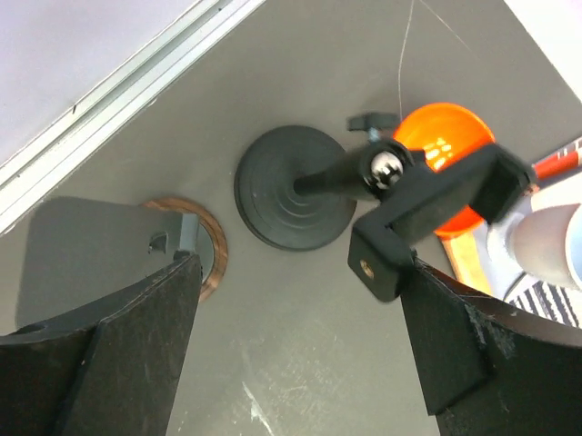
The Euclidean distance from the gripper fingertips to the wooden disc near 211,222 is 16.7 centimetres.
